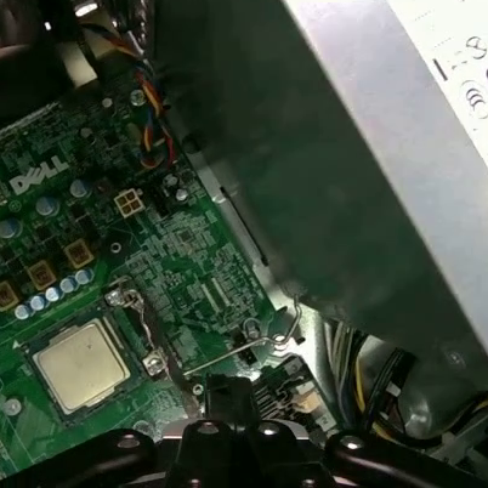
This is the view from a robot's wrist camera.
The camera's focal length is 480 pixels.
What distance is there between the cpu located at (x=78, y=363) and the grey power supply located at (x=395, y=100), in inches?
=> 6.9 inches
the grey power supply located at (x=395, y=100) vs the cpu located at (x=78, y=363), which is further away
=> the cpu
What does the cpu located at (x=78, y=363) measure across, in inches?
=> 1.4 inches
